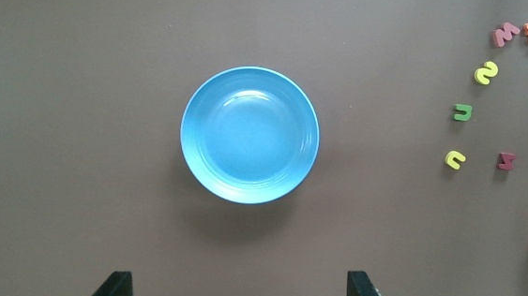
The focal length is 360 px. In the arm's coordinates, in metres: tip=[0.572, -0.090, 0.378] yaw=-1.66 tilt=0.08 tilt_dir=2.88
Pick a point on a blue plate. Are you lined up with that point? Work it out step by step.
Blue plate: at (248, 123)
Going straight down, the gripper lands at: (260, 141)
Gap right in the image ≈ -0.016 m
Gap up in the image ≈ 0.027 m
Image right, in the arm's axes = (cos(yaw), sin(yaw)) = (cos(-1.66), sin(-1.66)) = (-0.089, -0.996)
Image up, in the arm's axes = (-sin(yaw), cos(yaw)) = (0.996, -0.089)
Move = gap right × image right + gap up × image up = -0.016 × (-0.089, -0.996) + 0.027 × (0.996, -0.089) = (0.028, 0.014) m
Goal = tip + move = (0.572, -0.090) + (0.028, 0.014) = (0.600, -0.076) m
Distance to move = √(0.028² + 0.014²) = 0.031 m
Lined up (within 0.02 m)? 0.031 ≥ 0.02, so no
